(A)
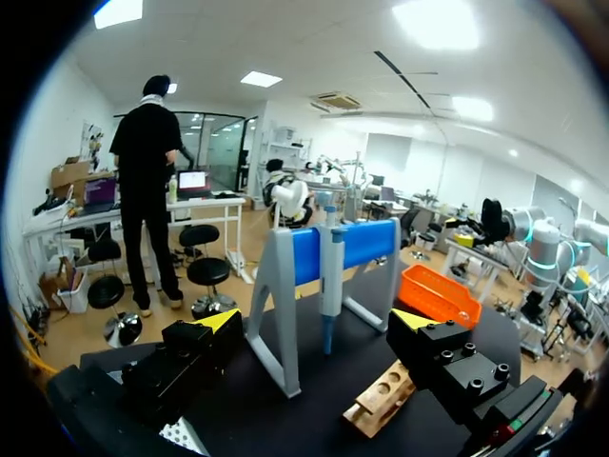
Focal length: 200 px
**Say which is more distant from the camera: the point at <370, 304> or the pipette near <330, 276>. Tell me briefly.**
That would be the point at <370, 304>.

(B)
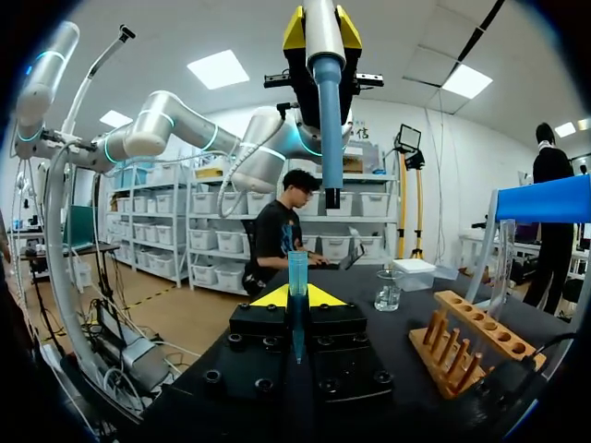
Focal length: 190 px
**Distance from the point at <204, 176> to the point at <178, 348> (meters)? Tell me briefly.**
Estimated: 1.86 m.

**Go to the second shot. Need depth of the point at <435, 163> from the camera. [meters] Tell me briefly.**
The depth is 2.16 m.

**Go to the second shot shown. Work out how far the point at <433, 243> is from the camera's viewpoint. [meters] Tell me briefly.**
2.14 m.

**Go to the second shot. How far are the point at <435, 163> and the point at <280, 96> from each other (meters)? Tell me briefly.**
The distance is about 2.37 m.

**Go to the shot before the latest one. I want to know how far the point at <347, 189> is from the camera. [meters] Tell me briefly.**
Maybe 3.00 m.

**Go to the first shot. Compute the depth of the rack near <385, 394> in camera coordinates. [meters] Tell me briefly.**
Approximately 0.21 m.

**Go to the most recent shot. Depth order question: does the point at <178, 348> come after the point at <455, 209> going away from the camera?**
No

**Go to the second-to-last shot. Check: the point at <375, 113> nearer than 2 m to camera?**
No

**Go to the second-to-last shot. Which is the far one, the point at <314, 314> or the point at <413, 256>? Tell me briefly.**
The point at <413, 256> sits farther back.

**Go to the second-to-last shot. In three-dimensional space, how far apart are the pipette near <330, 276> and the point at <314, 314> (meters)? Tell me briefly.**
Straight line: 0.28 m.

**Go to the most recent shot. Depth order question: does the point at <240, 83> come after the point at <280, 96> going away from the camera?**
No

